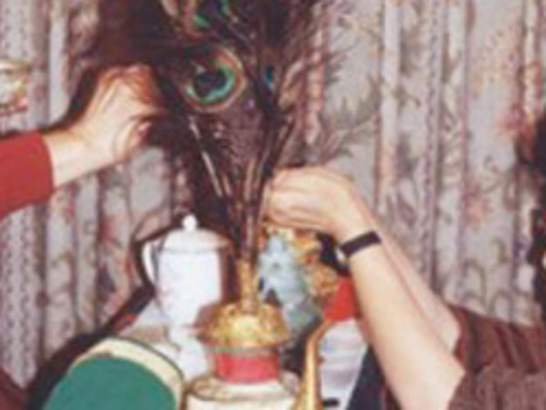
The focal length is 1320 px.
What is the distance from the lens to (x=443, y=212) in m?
2.61

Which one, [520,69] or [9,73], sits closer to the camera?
[9,73]

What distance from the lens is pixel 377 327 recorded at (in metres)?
1.49

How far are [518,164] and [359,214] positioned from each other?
1127 millimetres

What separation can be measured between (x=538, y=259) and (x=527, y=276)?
4 cm

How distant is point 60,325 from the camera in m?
2.78

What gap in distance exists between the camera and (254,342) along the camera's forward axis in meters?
1.31

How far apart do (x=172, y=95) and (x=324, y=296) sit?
0.56 m

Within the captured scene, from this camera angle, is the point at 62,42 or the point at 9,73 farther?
the point at 62,42

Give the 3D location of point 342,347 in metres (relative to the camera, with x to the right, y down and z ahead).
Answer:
(0.10, 0.20, 1.87)

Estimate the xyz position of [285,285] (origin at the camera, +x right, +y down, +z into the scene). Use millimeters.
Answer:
(16, 105, 1746)

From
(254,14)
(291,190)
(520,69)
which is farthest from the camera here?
(520,69)

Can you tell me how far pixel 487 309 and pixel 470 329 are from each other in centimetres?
64

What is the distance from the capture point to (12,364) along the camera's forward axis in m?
2.80

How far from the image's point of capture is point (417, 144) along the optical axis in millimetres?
2608

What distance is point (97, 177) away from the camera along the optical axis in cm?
271

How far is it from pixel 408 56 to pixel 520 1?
0.24 metres

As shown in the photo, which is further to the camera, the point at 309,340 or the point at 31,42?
the point at 31,42

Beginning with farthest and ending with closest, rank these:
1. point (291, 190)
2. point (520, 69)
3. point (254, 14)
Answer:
1. point (520, 69)
2. point (291, 190)
3. point (254, 14)

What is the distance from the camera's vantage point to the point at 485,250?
264 centimetres

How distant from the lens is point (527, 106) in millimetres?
2567

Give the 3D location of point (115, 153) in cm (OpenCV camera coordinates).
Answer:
(-20, -6, 166)

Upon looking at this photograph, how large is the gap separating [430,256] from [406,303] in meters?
1.16
